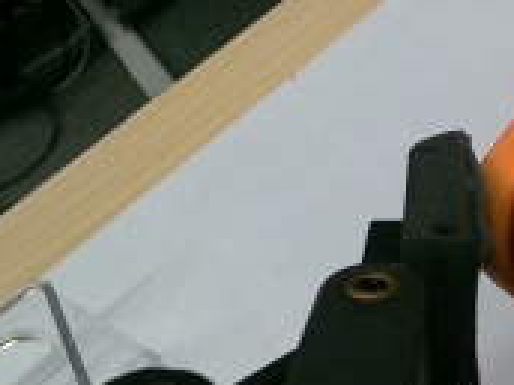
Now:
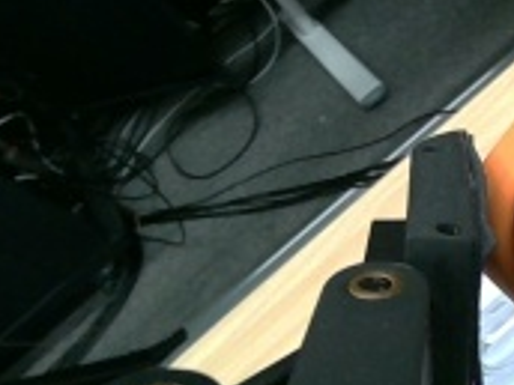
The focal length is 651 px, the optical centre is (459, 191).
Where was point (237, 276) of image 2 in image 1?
hidden
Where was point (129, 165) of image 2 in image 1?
out of view
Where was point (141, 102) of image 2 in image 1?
out of view
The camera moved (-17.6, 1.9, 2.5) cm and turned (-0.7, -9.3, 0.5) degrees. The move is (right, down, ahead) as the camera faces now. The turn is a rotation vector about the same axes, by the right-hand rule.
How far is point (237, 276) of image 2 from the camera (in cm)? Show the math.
Match in image 1: hidden, so can't triangulate
Estimated depth ≈ 132.7 cm
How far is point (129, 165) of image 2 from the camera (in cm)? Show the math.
Match in image 1: out of view, so can't triangulate
Estimated depth ≈ 162.5 cm
